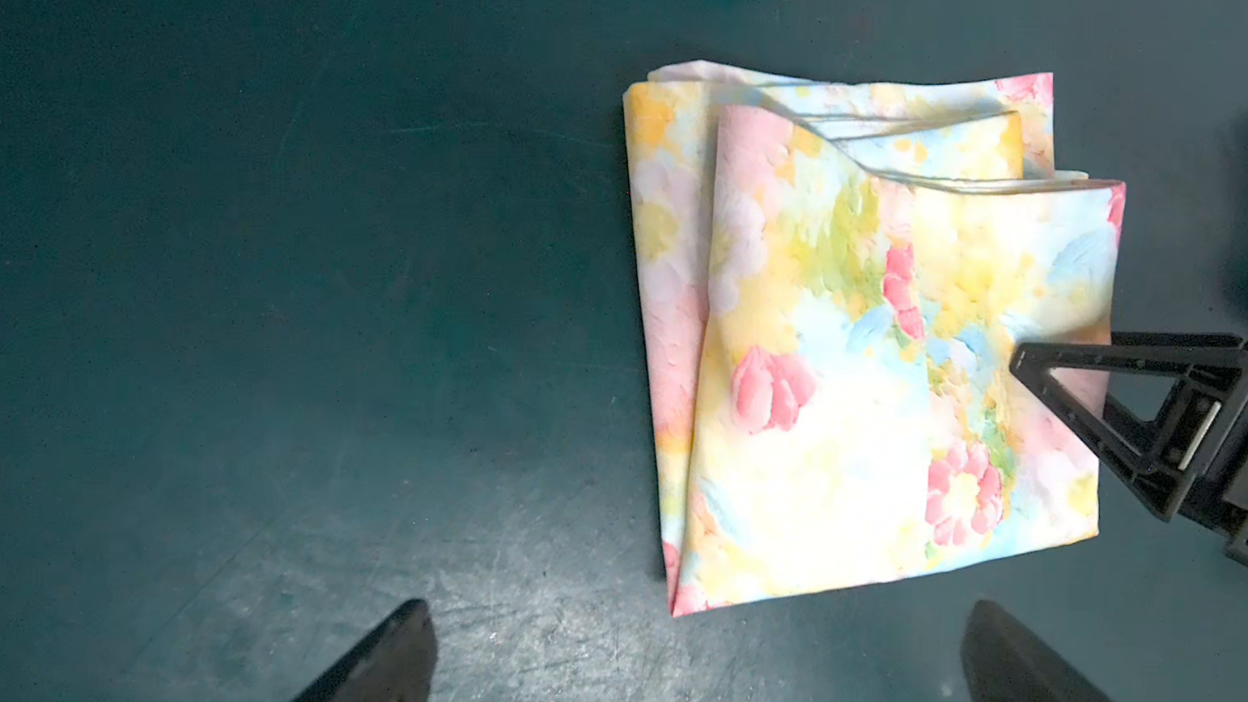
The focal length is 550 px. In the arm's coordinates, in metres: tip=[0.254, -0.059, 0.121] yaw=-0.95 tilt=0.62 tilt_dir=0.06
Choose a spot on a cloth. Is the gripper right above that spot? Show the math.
Cloth: at (863, 282)
Where the gripper would land: (583, 492)
Offset right in the image ≈ 0.104 m
Offset up in the image ≈ 0.073 m
Image right, in the arm's axes = (cos(yaw), sin(yaw)) = (cos(-0.95), sin(-0.95)) = (0.582, -0.813)
Image up, in the arm's axes = (-sin(yaw), cos(yaw)) = (0.813, 0.582)
Move = offset right × image right + offset up × image up = 0.104 × (0.582, -0.813) + 0.073 × (0.813, 0.582) = (0.120, -0.042) m
New position = tip + move = (0.254, -0.059) + (0.120, -0.042) = (0.374, -0.101) m
Length of the move = √(0.120² + (-0.042)²) = 0.127 m
Lined up (within 0.02 m)? 0.127 ≥ 0.02, so no
